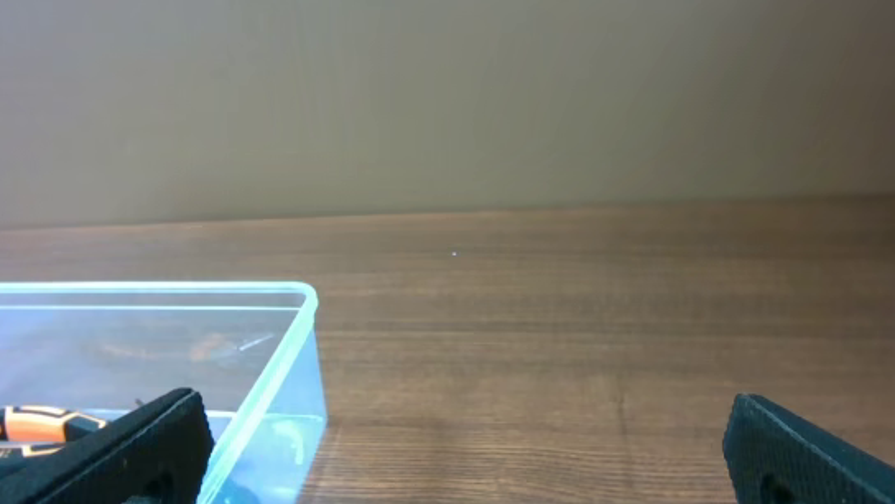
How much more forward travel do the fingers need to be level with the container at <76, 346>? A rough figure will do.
21cm

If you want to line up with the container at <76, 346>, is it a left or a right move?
Left

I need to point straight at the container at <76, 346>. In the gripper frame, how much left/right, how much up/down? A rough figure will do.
Left: 26cm; down: 15cm

